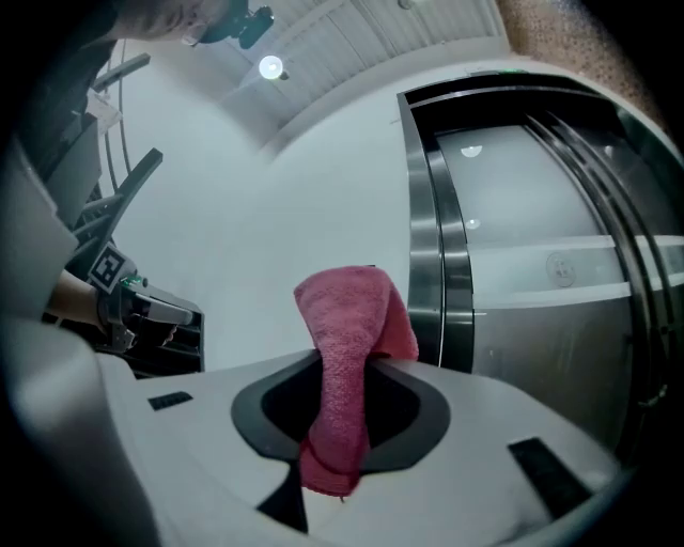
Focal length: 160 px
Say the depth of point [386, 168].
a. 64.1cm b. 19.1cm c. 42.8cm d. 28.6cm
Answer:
a
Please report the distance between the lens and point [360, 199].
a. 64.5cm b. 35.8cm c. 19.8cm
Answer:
a
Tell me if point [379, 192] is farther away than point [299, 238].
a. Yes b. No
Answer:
b
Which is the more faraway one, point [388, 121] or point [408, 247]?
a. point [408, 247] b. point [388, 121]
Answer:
b
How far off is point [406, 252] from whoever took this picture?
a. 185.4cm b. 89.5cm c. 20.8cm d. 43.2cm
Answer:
d
